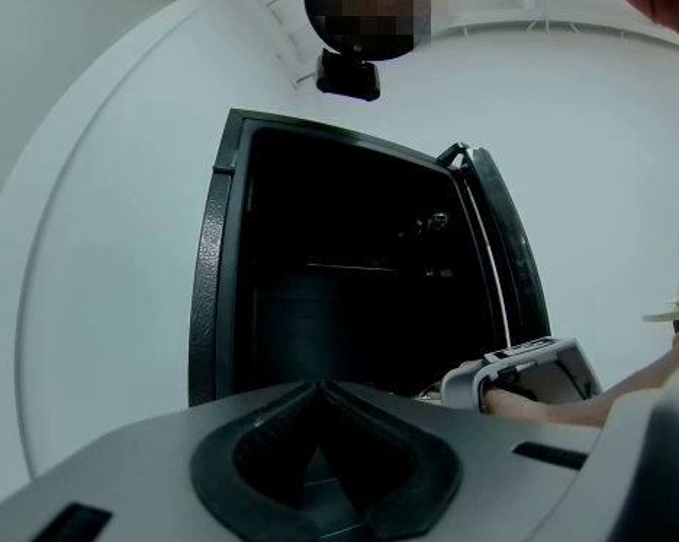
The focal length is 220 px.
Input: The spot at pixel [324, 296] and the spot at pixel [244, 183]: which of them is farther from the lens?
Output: The spot at pixel [324, 296]
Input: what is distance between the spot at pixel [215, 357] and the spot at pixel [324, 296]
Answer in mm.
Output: 409 mm
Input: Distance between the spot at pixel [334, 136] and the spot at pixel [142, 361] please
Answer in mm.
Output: 570 mm
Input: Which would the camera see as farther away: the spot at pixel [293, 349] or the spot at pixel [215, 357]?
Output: The spot at pixel [293, 349]
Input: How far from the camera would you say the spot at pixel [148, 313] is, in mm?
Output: 380 mm
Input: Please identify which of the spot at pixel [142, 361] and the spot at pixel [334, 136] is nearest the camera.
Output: The spot at pixel [334, 136]
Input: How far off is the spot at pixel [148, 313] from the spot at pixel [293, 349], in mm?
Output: 346 mm
